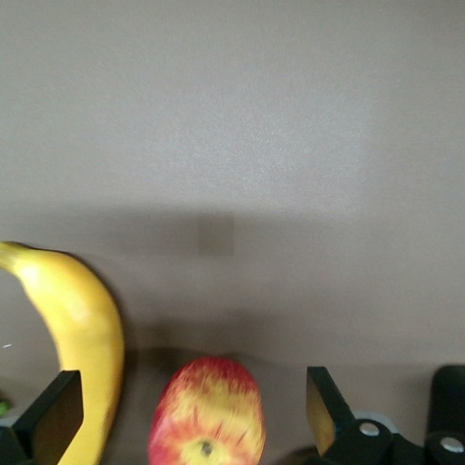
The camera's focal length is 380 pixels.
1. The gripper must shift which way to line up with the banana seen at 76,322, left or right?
left
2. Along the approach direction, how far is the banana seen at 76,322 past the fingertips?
about 0.061m
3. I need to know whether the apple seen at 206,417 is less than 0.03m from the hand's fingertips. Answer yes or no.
no
